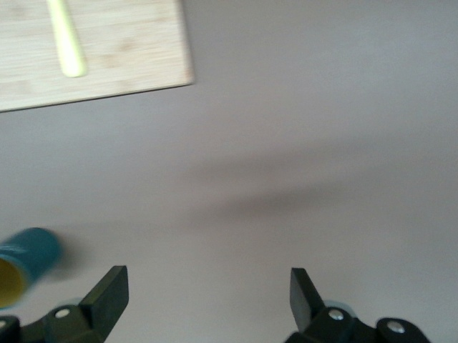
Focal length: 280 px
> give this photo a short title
gripper above a pale tabletop
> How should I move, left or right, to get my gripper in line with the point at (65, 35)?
left
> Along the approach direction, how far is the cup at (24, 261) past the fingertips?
19.1 centimetres
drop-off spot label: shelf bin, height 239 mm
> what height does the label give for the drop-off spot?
239 mm
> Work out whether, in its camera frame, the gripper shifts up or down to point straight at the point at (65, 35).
up
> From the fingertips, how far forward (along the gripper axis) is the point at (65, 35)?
24.8 centimetres
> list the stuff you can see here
wooden board, pale yellow handle, blue cup-like object, black gripper fingers, grey surface
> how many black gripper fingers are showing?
two
